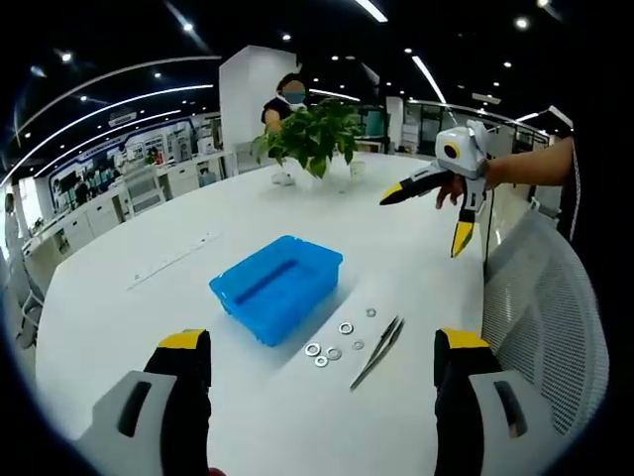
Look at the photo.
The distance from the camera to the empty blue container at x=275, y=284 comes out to 13.0 in.
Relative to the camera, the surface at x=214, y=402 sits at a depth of 6.2 in.
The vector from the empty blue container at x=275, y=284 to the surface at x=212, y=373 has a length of 7.0 in.
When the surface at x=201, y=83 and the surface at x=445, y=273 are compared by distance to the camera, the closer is the surface at x=445, y=273.
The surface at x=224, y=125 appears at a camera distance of 127.1 in.
